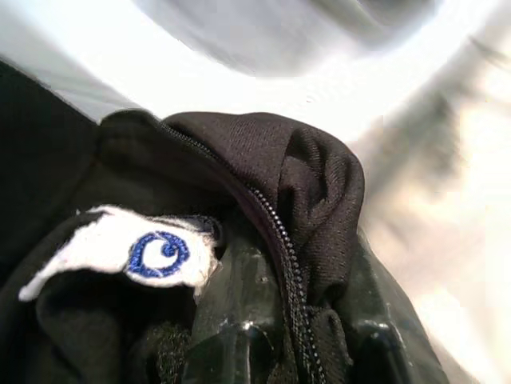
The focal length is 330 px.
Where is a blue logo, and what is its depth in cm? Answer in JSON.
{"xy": [174, 246], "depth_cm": 8.0}
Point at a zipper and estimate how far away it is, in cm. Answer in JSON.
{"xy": [309, 362], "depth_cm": 5.7}
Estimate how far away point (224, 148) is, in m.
0.075
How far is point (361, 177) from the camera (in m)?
0.080
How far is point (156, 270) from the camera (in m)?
0.074
